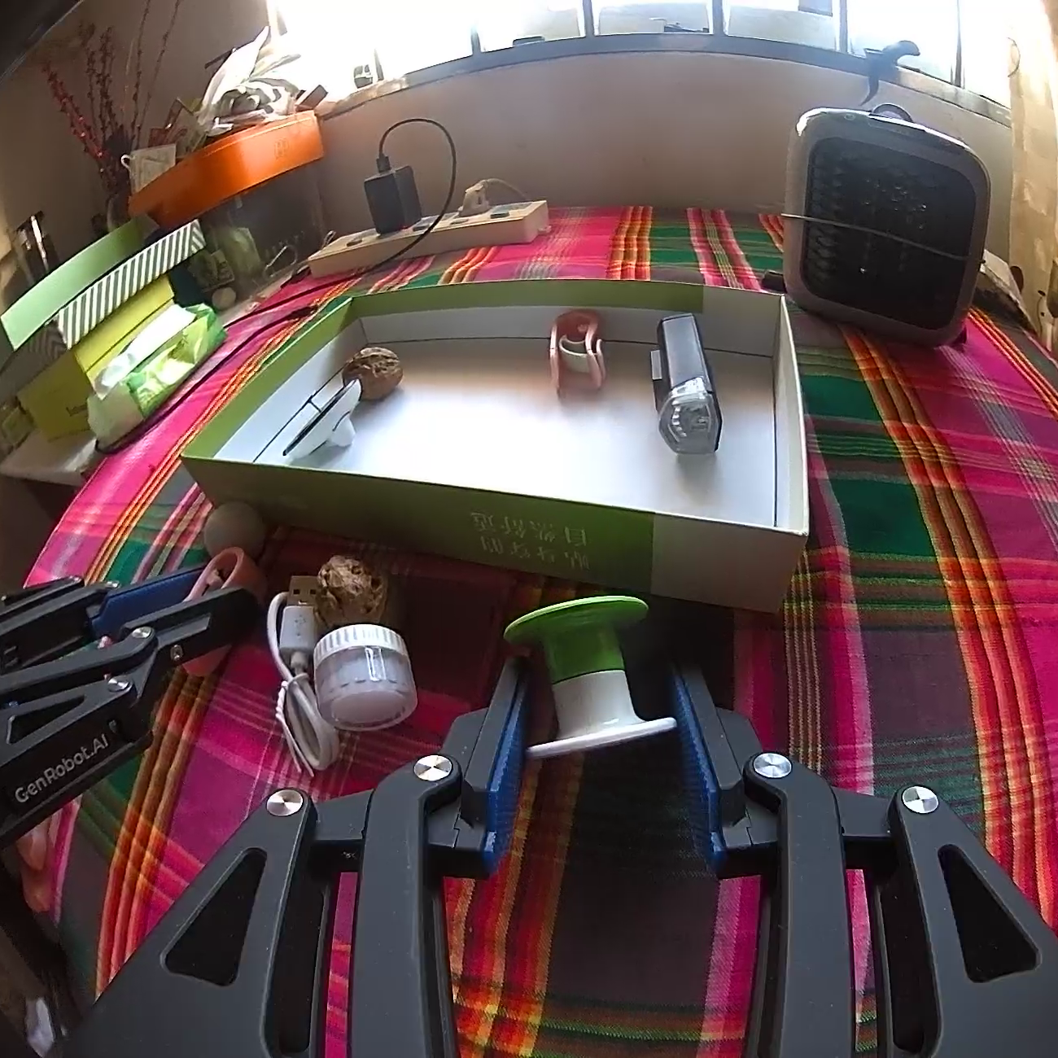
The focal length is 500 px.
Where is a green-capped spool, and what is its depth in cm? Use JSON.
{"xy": [574, 633], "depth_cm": 11.1}
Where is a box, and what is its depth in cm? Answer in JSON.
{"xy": [474, 461], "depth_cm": 18.8}
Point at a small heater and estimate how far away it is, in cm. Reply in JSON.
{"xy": [885, 200], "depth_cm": 17.9}
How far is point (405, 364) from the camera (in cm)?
24.6
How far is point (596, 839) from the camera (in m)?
0.103
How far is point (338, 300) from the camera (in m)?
0.352
